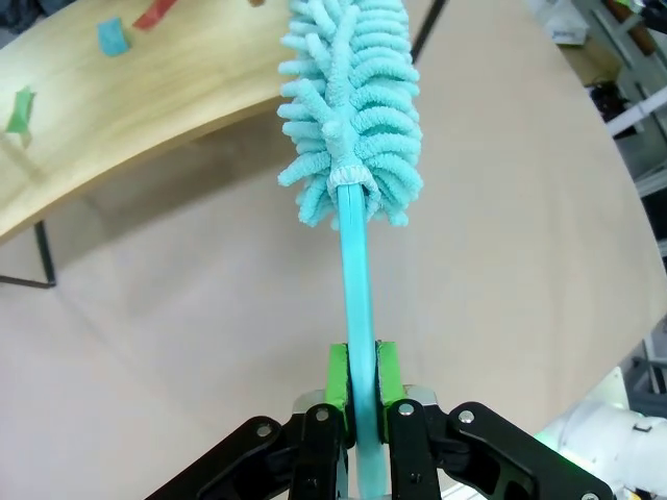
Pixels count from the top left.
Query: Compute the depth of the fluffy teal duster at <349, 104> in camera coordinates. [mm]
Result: 135 mm
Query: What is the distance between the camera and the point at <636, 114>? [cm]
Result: 117.8 cm
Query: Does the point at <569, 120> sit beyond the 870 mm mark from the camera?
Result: No
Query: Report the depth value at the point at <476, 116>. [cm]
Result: 43.9 cm
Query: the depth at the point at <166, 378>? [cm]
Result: 34.7 cm
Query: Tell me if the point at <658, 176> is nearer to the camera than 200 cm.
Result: Yes
